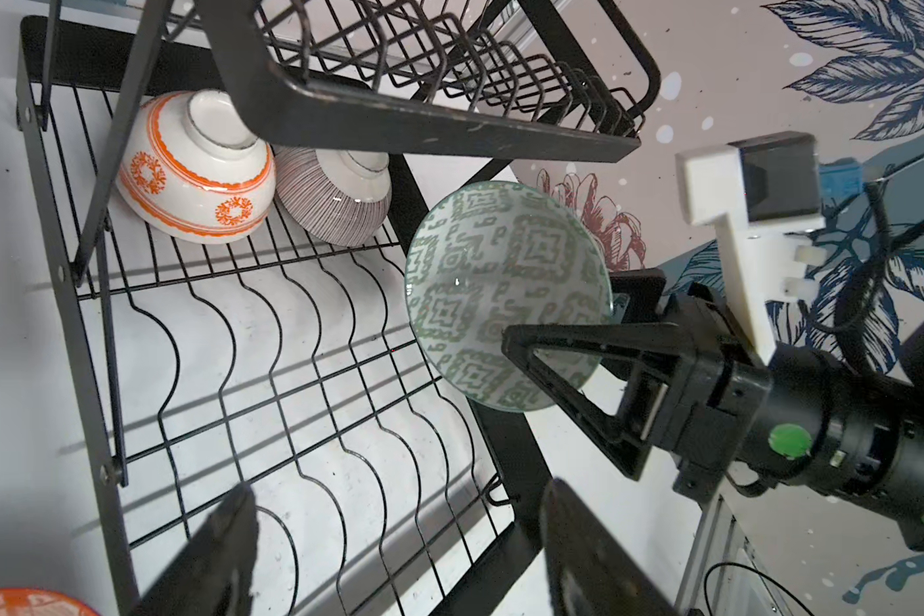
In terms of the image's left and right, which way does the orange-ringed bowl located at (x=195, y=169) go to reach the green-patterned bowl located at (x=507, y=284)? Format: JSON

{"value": "right"}

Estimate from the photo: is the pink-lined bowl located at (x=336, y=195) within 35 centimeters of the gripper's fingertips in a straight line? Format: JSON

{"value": true}

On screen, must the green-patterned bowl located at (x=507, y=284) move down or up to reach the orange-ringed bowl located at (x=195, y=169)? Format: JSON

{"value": "up"}

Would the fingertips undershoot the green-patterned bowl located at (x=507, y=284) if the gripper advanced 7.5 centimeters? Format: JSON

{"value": true}

